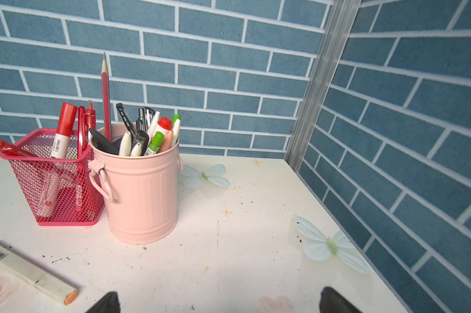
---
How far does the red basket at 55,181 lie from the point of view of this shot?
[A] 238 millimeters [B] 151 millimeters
[A] 238 millimeters
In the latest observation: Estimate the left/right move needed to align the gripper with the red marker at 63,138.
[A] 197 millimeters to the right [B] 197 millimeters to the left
[B] 197 millimeters to the left
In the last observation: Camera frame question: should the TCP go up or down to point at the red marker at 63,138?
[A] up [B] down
[A] up
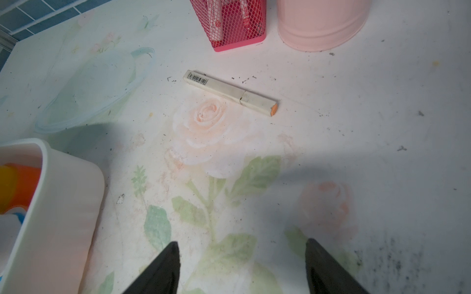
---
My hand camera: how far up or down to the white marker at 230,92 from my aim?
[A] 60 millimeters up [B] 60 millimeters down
[A] 60 millimeters up
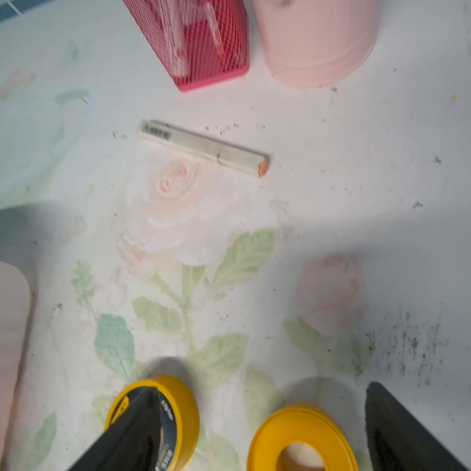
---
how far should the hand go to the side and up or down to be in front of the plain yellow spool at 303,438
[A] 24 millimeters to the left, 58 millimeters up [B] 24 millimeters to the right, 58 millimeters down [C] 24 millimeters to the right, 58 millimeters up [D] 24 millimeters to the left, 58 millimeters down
[B] 24 millimeters to the right, 58 millimeters down
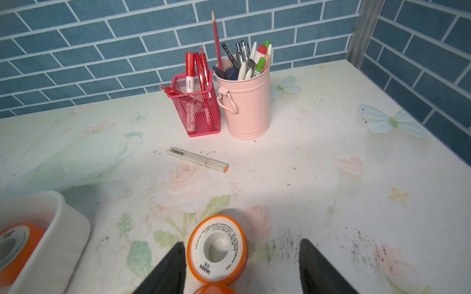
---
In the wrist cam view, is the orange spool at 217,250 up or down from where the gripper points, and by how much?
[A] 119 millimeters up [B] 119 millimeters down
[B] 119 millimeters down
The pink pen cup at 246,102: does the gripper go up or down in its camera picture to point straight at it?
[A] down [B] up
[B] up
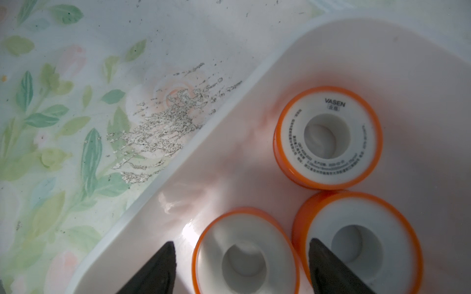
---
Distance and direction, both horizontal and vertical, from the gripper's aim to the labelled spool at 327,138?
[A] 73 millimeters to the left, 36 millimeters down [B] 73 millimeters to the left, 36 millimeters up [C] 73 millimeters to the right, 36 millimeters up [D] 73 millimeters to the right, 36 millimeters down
[C] 73 millimeters to the right, 36 millimeters up
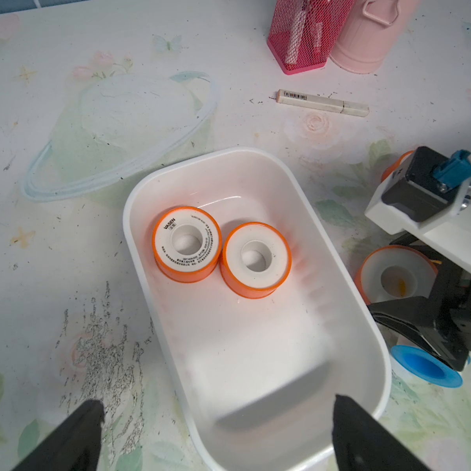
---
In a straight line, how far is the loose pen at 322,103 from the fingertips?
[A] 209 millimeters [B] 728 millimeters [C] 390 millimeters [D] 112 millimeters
[C] 390 millimeters
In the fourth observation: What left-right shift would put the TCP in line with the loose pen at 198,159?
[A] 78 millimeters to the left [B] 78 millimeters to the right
[A] 78 millimeters to the left
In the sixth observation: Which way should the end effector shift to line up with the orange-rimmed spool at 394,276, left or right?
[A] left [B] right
[B] right
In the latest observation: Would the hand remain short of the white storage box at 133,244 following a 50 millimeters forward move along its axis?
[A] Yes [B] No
[A] Yes
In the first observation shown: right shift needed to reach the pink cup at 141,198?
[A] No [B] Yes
[A] No
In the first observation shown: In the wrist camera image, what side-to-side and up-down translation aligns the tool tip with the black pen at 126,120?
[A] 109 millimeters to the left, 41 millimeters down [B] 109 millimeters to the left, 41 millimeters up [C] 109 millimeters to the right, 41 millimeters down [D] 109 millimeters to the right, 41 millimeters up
[B] 109 millimeters to the left, 41 millimeters up
